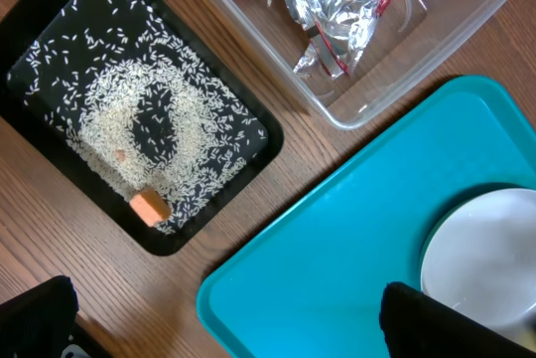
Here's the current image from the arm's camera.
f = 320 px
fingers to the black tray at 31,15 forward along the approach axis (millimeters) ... 273
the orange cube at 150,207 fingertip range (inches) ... 9.5
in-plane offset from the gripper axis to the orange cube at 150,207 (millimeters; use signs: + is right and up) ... [-79, -95]
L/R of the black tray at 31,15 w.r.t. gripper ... left
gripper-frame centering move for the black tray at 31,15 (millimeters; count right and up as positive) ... [-191, 79]
